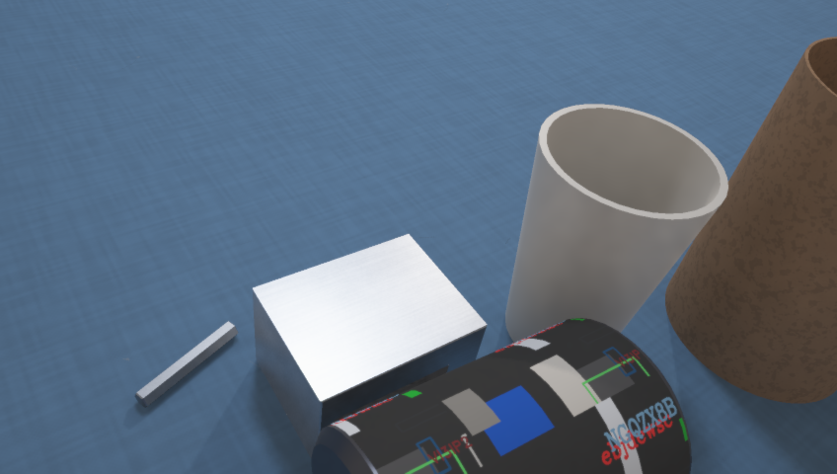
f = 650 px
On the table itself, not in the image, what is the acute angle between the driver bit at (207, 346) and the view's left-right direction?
55 deg.
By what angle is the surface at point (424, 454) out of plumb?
87 deg.
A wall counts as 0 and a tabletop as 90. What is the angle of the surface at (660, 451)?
43 deg.
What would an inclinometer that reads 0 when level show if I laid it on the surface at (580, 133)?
84 deg.
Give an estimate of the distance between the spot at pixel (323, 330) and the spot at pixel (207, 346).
7 centimeters.
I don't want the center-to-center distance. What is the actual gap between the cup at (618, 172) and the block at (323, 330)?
3 centimeters.
